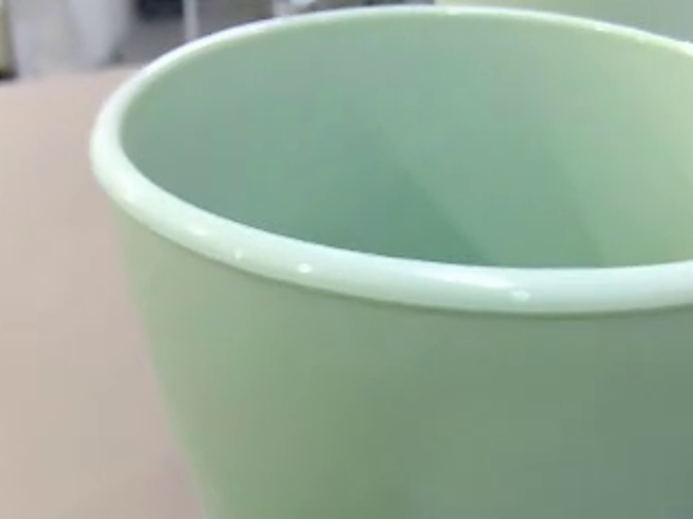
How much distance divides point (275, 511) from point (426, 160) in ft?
0.237

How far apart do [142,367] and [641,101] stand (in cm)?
23.9

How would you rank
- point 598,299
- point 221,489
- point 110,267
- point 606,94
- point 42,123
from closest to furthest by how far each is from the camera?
point 598,299 → point 221,489 → point 606,94 → point 110,267 → point 42,123

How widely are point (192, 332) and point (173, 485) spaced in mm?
201

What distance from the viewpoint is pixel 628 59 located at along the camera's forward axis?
0.114m

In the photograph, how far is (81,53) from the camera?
3465 mm

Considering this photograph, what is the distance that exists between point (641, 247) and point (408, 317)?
79 millimetres

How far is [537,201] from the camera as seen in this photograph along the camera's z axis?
13.0 centimetres

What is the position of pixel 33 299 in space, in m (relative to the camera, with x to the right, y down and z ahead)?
(-0.146, 0.016, 0.354)

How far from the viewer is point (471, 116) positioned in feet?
0.419

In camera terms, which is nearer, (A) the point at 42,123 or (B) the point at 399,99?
(B) the point at 399,99

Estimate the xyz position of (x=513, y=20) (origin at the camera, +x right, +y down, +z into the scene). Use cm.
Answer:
(2.6, -3.8, 12.1)

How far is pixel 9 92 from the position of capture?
25.31 inches

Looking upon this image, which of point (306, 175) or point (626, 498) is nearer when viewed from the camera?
point (626, 498)

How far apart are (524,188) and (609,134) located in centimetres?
1.8

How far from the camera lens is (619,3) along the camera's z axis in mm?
173

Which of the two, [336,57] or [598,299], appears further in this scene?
[336,57]

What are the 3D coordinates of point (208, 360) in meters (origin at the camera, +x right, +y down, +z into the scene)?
(-0.012, 0.009, 0.068)

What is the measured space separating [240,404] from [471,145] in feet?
0.247

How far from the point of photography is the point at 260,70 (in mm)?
114

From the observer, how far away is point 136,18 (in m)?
4.355

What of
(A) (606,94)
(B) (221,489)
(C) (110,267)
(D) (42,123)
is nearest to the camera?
(B) (221,489)

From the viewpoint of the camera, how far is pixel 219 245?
0.195ft
